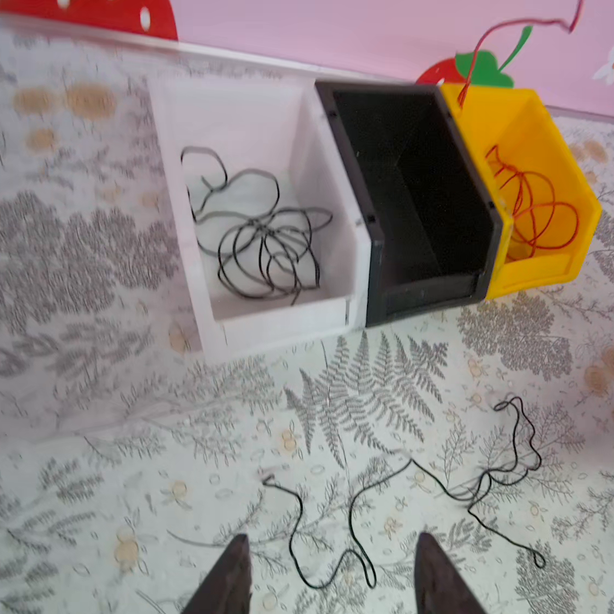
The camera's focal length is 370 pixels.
Q1. From the camera's point of view, is the yellow bin at [504, 116] or the white bin at [260, 124] farther away?
A1. the yellow bin

Q2. How wide is the white bin at [260, 124], so I know how far to open the claw?
A2. 121 mm

Q3. How long is the black bin at [428, 208] at its longest point?
A3. 182 mm

Q4. What is the maximum extent of the white bin at [260, 124]?
A4. 184 mm

Q5. Camera-to-black bin at [428, 208] range?
A5. 360 mm

